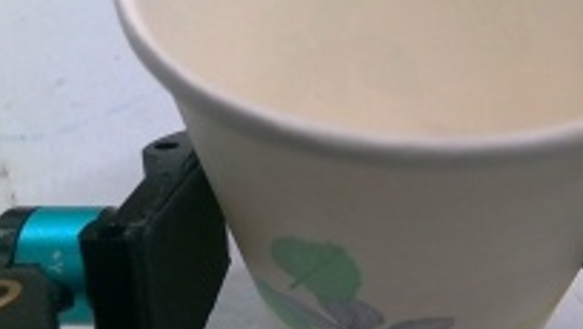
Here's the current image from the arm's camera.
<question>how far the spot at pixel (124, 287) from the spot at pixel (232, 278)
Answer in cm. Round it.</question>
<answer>Approx. 6 centimeters.</answer>
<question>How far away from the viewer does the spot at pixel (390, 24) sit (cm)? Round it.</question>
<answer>Approx. 10 centimeters.</answer>
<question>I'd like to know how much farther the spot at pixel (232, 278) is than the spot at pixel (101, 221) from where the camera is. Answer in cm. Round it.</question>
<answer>Approx. 6 centimeters.</answer>
